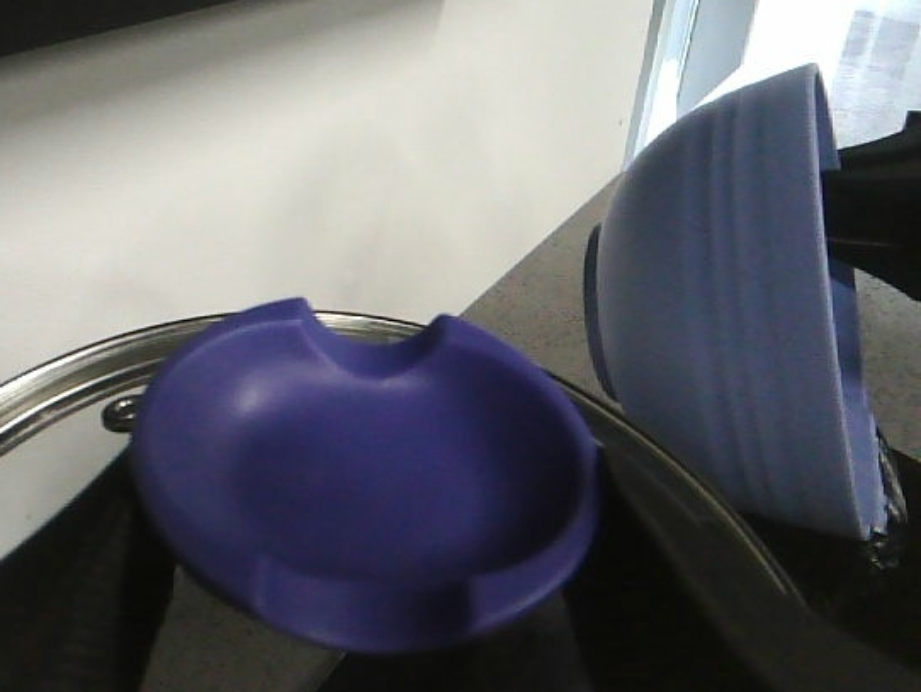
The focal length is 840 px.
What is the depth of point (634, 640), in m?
0.088
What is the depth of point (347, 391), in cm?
12.0
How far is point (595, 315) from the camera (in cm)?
27.5
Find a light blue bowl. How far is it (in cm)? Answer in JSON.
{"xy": [723, 311], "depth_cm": 22.7}
